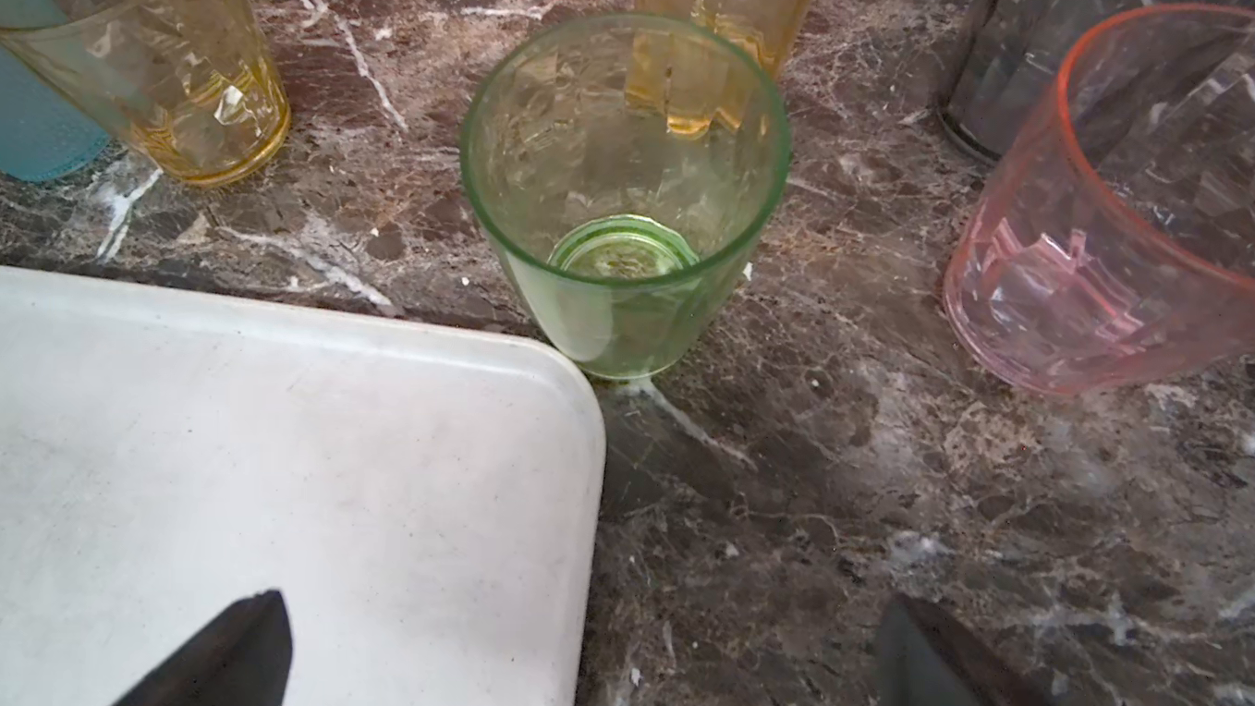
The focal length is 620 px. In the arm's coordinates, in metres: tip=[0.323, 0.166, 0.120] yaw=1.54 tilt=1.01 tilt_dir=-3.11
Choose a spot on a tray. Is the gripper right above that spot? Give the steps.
Tray: at (89, 456)
Going straight down, the gripper lands at: (602, 653)
Error right in the picture ≈ -0.181 m
Error up in the picture ≈ 0.058 m
Picture right, in the arm's axes = (cos(yaw), sin(yaw)) = (cos(1.54), sin(1.54)) = (0.031, 1.000)
Picture up, in the arm's axes = (-sin(yaw), cos(yaw)) = (-1.000, 0.031)
Move = error right · picture right + error up · picture up = -0.181 · (0.031, 1.000) + 0.058 · (-1.000, 0.031) = (-0.064, -0.179) m
New position = tip + move = (0.323, 0.166) + (-0.064, -0.179) = (0.259, -0.013) m
Distance to move = √((-0.064)² + (-0.179)²) = 0.190 m
Lined up (within 0.02 m)? 0.190 ≥ 0.02, so no
